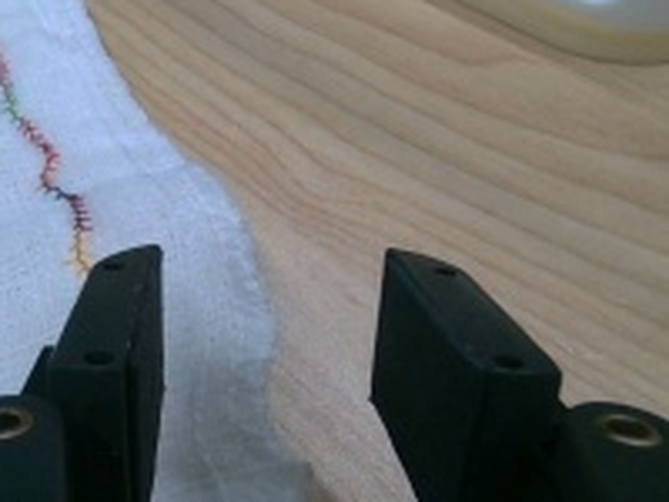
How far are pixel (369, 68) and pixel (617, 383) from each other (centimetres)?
around 9.8 centimetres
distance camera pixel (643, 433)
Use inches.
around 2.9 inches
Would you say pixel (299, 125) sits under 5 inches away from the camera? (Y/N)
N
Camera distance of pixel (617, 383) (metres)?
around 0.144 metres
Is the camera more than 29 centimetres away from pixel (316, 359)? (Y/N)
N
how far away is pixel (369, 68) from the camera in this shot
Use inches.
around 7.7 inches
